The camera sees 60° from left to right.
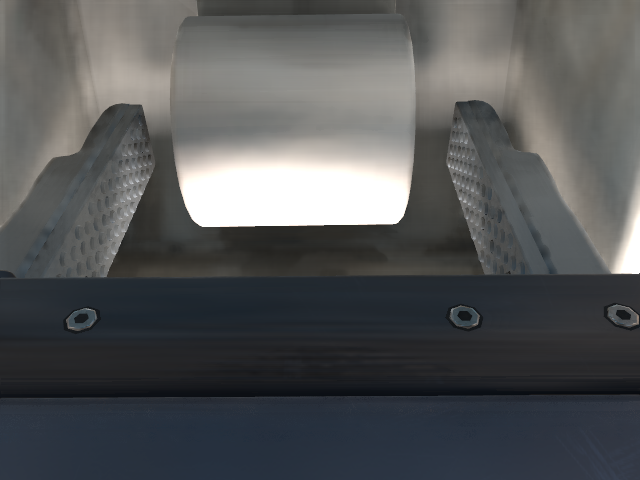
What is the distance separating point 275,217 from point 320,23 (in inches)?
2.05

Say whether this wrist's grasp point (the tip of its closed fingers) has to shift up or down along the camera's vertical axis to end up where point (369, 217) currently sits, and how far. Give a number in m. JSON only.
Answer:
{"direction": "down", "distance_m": 0.025}

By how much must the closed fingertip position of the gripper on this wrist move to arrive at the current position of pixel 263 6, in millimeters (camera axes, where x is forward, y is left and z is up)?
(4, 11, 39)

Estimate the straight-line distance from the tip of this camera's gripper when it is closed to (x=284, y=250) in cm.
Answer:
6.4

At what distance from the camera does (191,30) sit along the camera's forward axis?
14.0cm

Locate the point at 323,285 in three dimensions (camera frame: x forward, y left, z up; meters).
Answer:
(0.078, 0.000, -0.006)

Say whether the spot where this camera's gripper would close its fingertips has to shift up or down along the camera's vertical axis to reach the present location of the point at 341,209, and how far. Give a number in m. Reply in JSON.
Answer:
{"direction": "down", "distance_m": 0.023}

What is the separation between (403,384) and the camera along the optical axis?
0.064 m

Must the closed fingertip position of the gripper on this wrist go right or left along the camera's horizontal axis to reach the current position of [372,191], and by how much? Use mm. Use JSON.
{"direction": "right", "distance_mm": 20}

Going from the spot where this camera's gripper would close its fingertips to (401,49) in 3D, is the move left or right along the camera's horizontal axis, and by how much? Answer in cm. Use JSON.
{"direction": "right", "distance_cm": 2.6}

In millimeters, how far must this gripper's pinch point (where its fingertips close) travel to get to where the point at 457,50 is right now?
64

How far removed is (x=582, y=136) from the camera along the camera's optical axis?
0.464ft

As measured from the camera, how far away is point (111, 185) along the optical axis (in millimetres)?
130

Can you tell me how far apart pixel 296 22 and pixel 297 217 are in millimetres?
51

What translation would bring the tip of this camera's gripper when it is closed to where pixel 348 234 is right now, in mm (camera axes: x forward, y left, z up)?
(52, -17, -29)

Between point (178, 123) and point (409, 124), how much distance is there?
0.056 meters

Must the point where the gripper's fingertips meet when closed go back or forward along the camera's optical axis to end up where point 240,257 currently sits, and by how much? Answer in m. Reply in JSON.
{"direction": "forward", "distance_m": 0.050}

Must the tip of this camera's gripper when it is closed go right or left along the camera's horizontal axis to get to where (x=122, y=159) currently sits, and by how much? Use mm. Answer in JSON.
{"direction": "left", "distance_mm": 44}

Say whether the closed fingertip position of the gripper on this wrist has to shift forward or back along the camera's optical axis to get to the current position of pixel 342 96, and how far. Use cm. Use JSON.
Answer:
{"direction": "back", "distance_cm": 2.8}

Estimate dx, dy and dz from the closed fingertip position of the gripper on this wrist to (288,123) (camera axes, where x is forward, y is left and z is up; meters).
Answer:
(-0.027, 0.002, -0.003)
